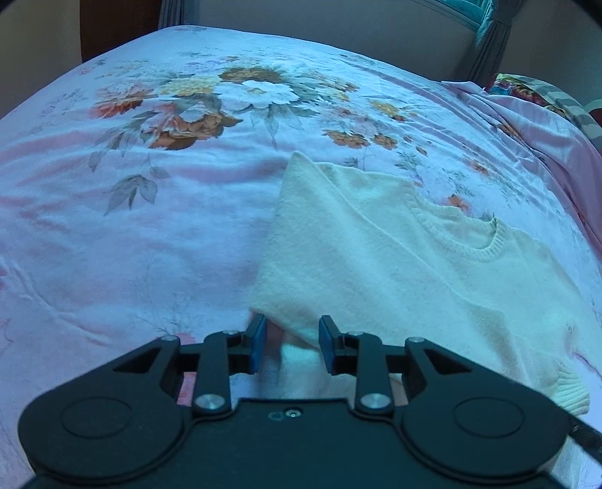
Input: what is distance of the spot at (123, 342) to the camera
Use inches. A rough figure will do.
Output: approximately 6 in
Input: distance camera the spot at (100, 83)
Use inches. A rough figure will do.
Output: approximately 15 in
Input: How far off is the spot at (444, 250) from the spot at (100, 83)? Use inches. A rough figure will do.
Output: approximately 26 in
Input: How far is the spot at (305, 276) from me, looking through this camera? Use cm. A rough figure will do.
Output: approximately 18 cm
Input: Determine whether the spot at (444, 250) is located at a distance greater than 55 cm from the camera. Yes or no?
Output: no
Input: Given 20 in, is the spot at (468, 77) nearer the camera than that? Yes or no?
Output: no
